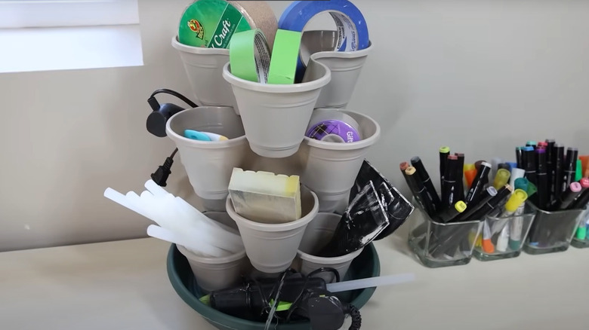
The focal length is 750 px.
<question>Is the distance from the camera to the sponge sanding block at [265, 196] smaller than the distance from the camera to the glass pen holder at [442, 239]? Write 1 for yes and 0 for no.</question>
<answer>1</answer>
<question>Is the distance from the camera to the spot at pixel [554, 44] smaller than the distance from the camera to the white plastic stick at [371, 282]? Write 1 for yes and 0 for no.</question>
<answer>0</answer>
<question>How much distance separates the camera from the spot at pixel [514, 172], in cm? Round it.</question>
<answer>It's roughly 103 cm from the lens.</answer>
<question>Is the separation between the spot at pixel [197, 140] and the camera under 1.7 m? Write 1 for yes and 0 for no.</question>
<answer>1</answer>
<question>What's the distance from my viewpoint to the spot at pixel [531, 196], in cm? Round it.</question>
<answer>I'd say 105 cm.</answer>
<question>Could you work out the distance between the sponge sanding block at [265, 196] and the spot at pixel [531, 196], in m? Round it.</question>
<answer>About 0.44 m.</answer>
